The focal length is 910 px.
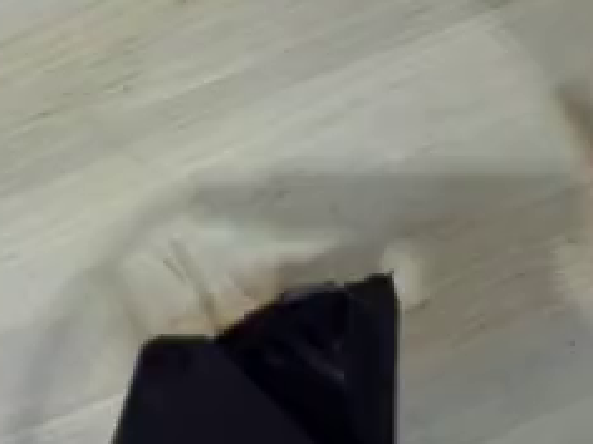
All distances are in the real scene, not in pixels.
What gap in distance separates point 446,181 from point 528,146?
0.138ft

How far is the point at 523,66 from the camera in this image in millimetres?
416

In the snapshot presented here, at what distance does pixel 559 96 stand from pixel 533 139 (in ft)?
0.08

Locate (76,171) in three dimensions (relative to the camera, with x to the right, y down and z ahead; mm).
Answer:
(-97, -22, 423)

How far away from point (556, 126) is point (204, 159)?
16.2 centimetres

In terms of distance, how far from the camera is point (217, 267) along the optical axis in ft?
1.37

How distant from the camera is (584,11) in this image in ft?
1.36

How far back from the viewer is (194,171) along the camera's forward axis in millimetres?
420

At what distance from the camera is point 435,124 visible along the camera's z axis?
0.42 m

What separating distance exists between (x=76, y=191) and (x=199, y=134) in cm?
6.0

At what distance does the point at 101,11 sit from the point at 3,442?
197 millimetres

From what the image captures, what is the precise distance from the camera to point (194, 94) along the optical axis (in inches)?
16.65

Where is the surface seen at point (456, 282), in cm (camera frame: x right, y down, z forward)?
(7.3, 2.7, 41.0)

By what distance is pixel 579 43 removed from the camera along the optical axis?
415 mm

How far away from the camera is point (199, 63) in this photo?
42.4cm

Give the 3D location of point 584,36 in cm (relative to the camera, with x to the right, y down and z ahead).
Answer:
(13.4, -8.7, 41.5)

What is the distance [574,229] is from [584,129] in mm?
47

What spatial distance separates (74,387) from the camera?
0.42 meters
